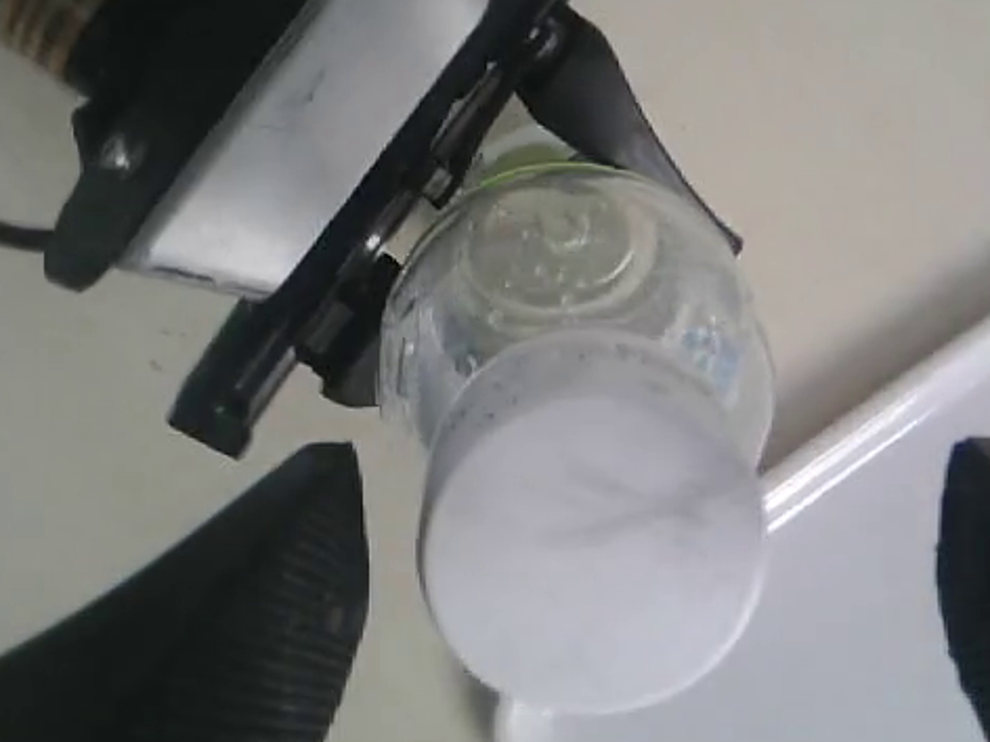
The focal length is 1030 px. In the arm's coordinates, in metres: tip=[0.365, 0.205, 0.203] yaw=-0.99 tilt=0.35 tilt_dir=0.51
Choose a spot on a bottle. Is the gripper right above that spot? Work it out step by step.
Bottle: at (579, 374)
Going straight down, the gripper lands at: (658, 520)
Offset right in the picture ~ -0.010 m
Offset up in the picture ~ 0.018 m
Picture right, in the arm's axes = (cos(yaw), sin(yaw)) = (cos(-0.99), sin(-0.99)) = (0.549, -0.836)
Picture up, in the arm's axes = (-sin(yaw), cos(yaw)) = (0.836, 0.549)
Move = offset right * picture right + offset up * picture up = -0.010 * (0.549, -0.836) + 0.018 * (0.836, 0.549) = (0.010, 0.018) m
New position = tip + move = (0.365, 0.205) + (0.010, 0.018) = (0.375, 0.223) m
Length of the move = sqrt(0.010**2 + 0.018**2) = 0.021 m
Lined up (within 0.02 m)? 0.021 >= 0.02, so no
